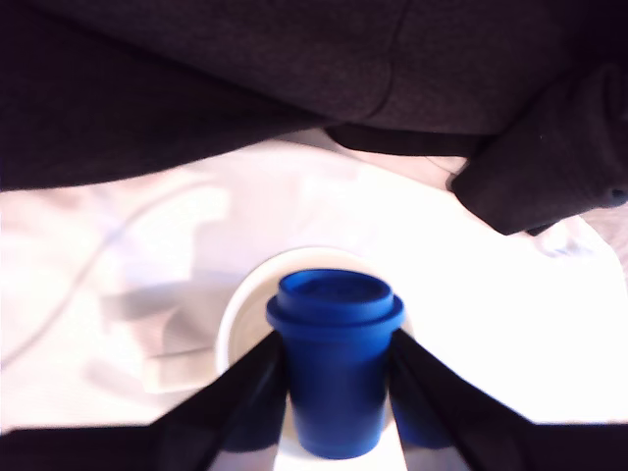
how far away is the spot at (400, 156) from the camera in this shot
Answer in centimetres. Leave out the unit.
29.1
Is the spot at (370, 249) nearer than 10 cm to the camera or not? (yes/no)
No
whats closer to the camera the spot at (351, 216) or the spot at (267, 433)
spot at (267, 433)
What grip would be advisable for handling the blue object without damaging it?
A gentle, steady grip on both sides
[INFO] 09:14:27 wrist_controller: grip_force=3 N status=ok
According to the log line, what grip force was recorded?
3 N
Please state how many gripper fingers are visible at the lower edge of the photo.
Two fingers
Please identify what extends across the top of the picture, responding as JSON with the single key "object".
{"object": "dark clothing"}
